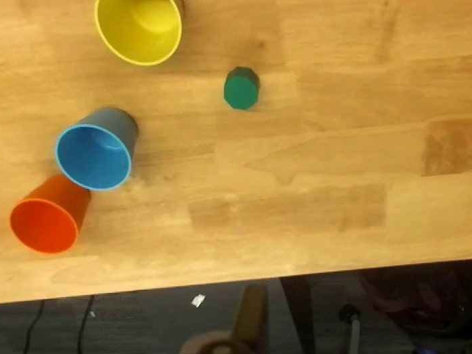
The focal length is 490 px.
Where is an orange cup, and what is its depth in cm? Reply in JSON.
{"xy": [48, 214], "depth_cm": 61.0}
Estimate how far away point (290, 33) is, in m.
0.54
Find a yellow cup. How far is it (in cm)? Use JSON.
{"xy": [140, 24], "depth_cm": 51.9}
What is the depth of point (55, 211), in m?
0.62
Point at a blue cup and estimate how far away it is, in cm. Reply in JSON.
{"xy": [95, 145], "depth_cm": 58.4}
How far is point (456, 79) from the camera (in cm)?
57.8
